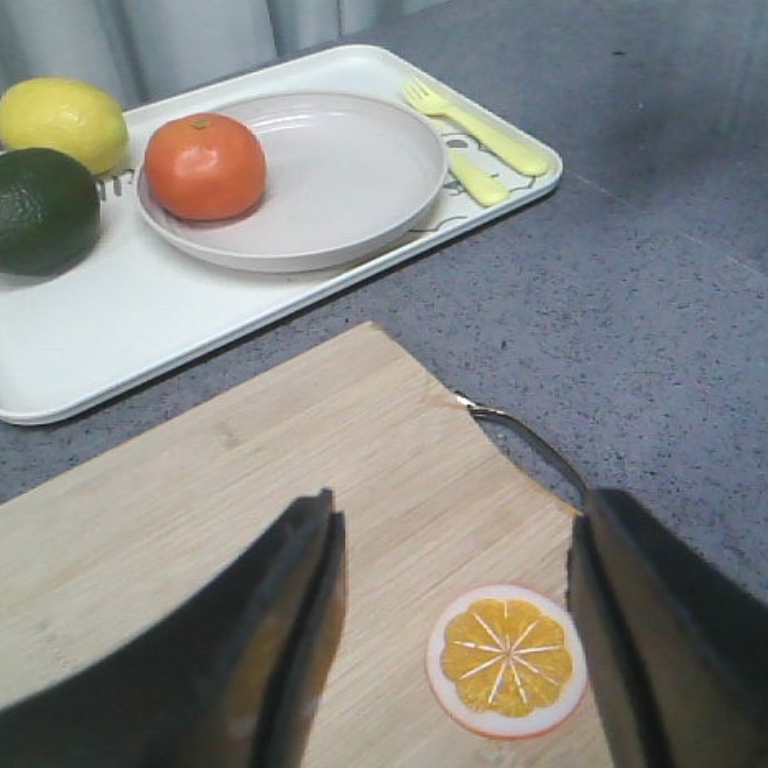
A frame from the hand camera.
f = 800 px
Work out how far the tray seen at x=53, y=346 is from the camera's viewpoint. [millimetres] About 437 mm
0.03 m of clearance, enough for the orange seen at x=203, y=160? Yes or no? No
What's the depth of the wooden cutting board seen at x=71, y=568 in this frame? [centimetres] About 33 cm
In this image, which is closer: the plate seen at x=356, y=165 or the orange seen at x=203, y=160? The orange
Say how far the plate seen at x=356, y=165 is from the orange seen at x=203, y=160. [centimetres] About 12 cm
